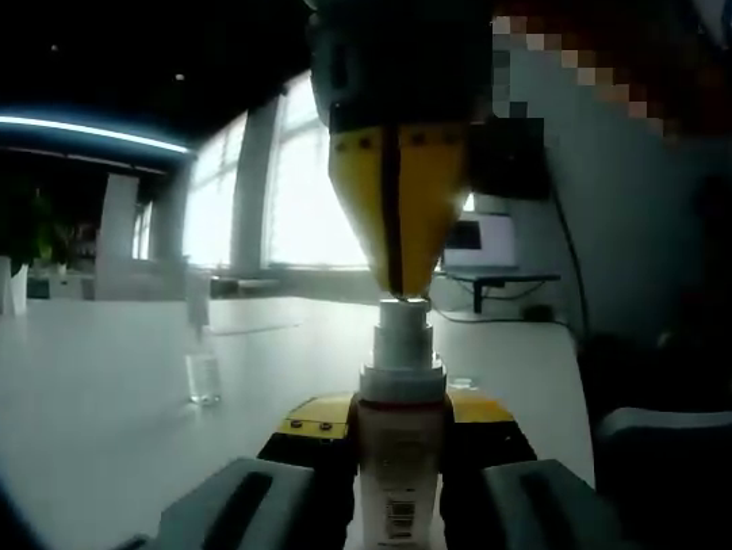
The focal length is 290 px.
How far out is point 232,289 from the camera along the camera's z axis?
5.814 feet

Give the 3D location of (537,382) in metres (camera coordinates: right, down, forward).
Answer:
(0.191, 0.123, 0.264)

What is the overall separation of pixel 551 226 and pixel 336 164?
4.118 feet

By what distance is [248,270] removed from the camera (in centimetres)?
247.1

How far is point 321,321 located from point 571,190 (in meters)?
1.142

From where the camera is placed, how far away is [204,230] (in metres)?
3.179

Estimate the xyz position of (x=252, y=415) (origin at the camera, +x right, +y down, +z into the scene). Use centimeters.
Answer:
(-9.9, 11.9, 21.1)

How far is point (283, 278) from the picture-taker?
2.148 meters

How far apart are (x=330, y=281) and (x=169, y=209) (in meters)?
4.227

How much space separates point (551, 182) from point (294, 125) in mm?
2099

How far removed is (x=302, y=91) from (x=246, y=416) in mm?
2754

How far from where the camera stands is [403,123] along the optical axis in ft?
0.267

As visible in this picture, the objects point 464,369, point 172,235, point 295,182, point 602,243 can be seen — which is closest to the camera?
point 464,369

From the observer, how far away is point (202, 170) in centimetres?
345.5

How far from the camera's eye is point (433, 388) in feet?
0.278

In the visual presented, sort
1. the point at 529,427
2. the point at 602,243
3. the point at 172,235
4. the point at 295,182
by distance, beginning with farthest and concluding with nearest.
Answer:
the point at 172,235
the point at 295,182
the point at 602,243
the point at 529,427

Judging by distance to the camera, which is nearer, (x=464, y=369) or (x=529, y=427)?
(x=529, y=427)

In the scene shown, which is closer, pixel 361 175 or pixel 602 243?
pixel 361 175

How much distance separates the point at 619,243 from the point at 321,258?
1753 millimetres

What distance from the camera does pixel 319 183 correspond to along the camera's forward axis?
2.000 meters

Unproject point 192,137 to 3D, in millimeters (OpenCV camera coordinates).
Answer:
(-2569, -1965, 3289)

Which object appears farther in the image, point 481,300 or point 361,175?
point 481,300

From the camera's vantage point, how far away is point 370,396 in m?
0.087
